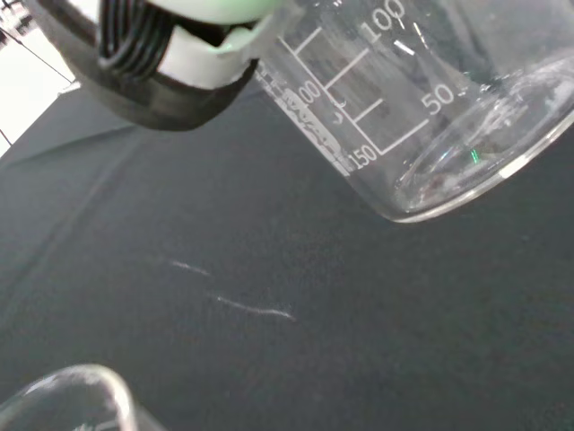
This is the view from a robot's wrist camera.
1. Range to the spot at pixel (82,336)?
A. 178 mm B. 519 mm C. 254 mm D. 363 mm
D. 363 mm
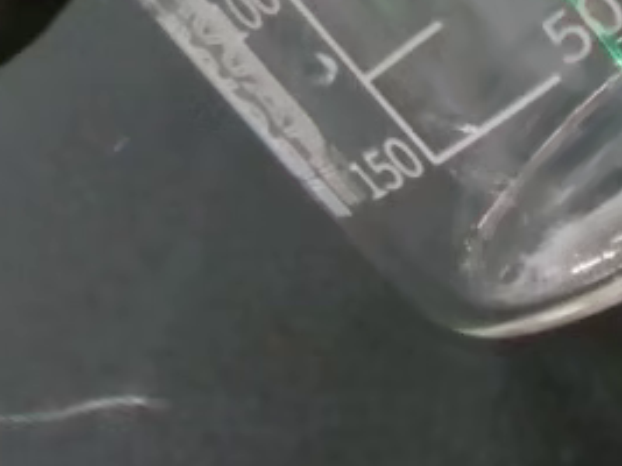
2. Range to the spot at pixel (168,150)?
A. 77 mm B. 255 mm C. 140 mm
B. 255 mm
